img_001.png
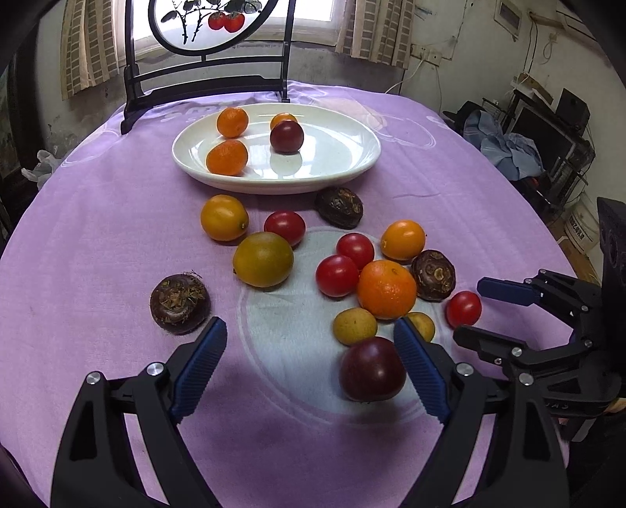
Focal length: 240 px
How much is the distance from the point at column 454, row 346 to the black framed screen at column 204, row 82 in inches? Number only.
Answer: 23.4
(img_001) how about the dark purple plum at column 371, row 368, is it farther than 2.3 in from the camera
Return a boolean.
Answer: true
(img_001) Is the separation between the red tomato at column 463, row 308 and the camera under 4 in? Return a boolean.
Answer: false
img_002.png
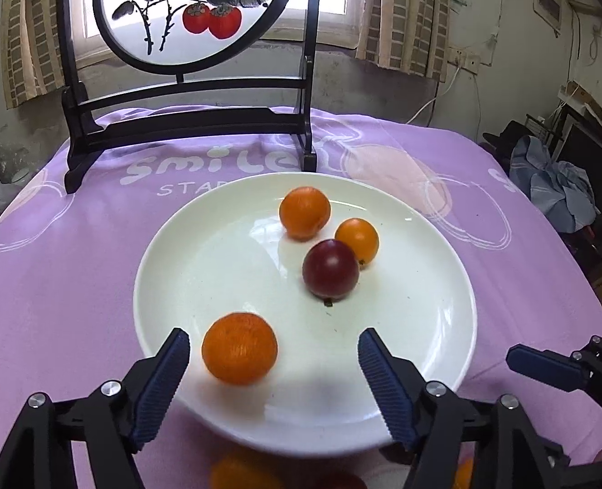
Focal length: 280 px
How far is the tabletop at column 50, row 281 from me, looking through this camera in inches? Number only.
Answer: 7.1
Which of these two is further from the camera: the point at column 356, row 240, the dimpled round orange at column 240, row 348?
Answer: point at column 356, row 240
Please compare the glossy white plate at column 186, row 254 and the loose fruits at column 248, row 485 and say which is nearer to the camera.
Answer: loose fruits
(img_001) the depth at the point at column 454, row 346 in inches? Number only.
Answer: 6.0
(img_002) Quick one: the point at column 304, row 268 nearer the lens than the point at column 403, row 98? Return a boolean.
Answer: true
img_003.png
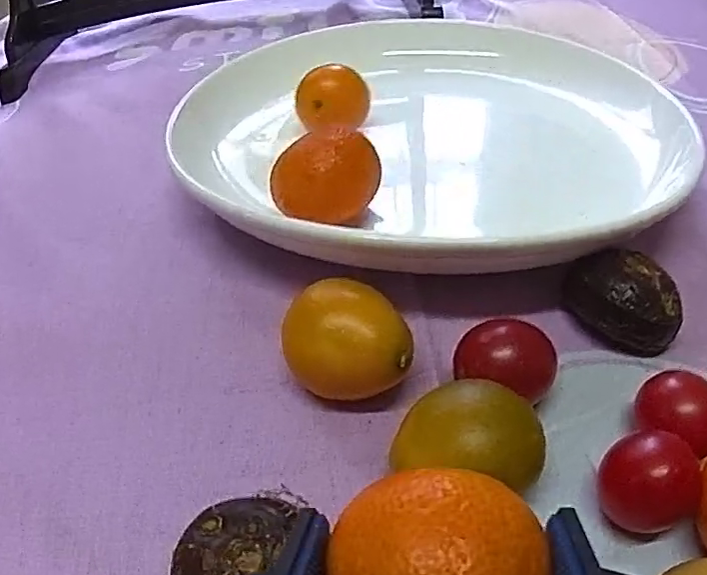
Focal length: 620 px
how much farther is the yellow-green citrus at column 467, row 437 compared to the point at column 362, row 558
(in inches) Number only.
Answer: 1.9
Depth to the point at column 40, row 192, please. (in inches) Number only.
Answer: 11.7
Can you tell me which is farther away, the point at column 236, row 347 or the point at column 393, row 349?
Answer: point at column 236, row 347
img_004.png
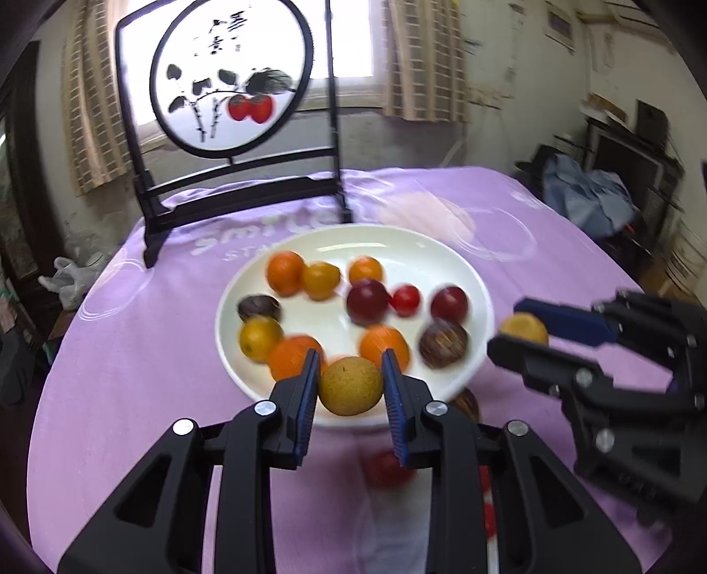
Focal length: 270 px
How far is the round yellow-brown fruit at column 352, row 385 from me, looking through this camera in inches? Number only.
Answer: 3.9
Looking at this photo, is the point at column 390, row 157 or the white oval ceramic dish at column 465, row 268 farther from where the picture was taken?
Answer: point at column 390, row 157
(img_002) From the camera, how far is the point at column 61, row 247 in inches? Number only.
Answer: 8.3
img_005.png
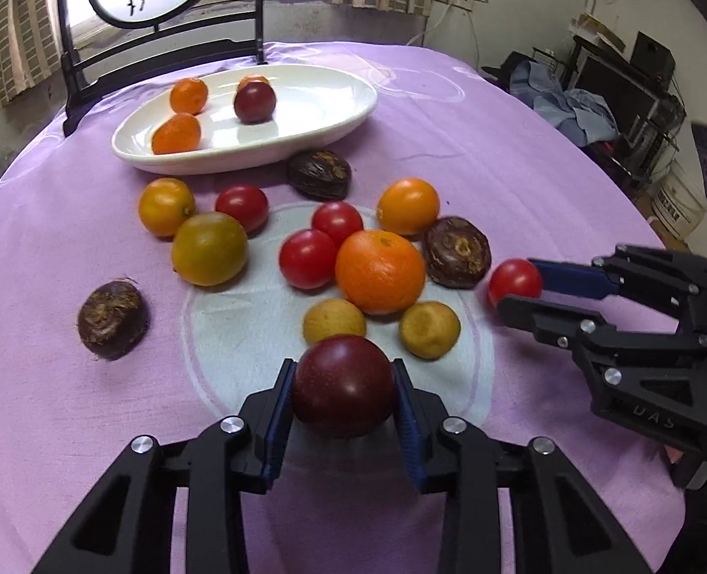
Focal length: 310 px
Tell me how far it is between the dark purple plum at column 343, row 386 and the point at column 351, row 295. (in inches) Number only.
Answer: 2.0
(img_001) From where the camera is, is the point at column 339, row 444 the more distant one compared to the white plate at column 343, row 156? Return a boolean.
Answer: false
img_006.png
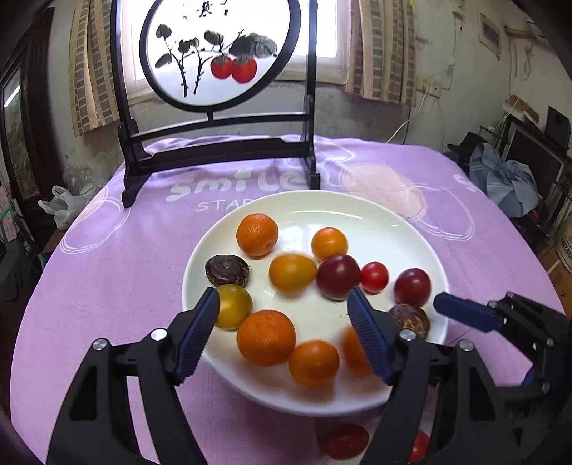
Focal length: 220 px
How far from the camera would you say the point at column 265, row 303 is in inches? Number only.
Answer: 7.7
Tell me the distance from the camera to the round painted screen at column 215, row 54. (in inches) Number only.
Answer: 9.5
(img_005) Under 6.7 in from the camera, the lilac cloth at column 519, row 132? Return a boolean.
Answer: false
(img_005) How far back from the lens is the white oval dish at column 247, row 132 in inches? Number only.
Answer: 9.2
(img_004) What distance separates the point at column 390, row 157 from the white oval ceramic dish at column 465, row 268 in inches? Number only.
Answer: 36.3
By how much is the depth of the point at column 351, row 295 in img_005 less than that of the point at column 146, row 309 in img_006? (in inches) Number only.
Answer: 2.1
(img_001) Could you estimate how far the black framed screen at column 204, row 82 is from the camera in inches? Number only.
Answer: 14.6
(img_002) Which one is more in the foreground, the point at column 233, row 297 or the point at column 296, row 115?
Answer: point at column 233, row 297
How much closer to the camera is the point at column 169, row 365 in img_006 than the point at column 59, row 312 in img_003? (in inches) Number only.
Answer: 6.7
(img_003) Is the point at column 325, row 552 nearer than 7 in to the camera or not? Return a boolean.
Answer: true
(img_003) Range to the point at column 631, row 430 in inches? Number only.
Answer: 7.1
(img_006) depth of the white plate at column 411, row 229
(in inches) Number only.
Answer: 9.0
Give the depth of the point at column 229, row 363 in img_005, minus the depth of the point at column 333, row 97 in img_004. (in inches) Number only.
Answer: -8.1
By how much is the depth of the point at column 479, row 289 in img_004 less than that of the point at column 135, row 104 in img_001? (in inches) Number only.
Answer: 4.0
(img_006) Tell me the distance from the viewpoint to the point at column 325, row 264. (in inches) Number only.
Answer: 7.3
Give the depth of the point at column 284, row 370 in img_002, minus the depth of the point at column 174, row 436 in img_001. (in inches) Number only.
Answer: 4.8
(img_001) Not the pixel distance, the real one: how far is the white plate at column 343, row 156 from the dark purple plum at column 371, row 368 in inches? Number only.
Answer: 10.0
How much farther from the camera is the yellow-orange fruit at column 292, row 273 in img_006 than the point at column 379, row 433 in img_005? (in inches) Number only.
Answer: 2.4
